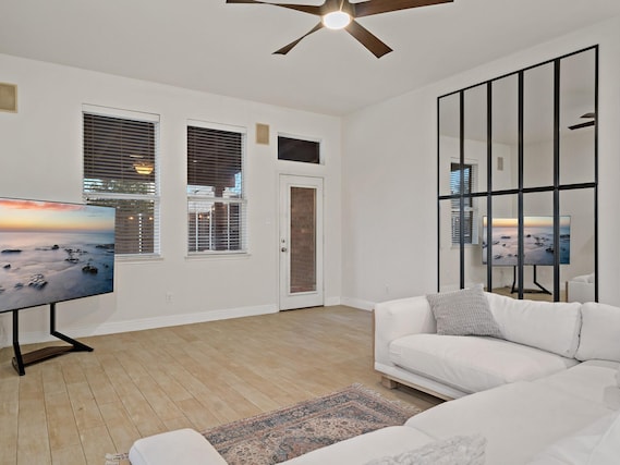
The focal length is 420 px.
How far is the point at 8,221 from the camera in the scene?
136 inches

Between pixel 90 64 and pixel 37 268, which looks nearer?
pixel 37 268

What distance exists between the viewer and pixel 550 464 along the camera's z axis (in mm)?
790

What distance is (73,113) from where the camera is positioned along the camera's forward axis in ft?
15.3

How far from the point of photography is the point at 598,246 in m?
3.84

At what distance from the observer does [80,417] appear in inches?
106

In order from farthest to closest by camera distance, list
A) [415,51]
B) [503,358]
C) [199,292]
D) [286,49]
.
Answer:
[199,292] > [415,51] > [286,49] > [503,358]

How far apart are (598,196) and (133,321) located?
5.03 metres

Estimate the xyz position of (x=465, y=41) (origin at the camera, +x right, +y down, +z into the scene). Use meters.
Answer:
(1.51, -1.85, 4.16)

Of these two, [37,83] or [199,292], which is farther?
[199,292]

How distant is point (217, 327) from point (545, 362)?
3.68 metres

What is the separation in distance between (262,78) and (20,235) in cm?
309

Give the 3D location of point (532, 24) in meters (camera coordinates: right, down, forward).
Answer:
(1.97, -1.85, 3.83)

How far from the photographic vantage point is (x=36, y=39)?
3.97 m

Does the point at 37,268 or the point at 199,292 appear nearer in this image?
the point at 37,268

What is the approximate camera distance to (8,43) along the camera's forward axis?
13.2 feet

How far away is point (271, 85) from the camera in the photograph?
532 cm

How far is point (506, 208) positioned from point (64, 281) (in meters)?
4.53

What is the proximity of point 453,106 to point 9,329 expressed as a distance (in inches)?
217

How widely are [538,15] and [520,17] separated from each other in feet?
0.48

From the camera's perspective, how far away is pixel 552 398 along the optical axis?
6.51ft

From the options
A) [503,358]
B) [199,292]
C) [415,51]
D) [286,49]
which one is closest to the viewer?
[503,358]

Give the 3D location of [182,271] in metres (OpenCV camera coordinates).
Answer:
(-1.64, 0.50, 5.37)
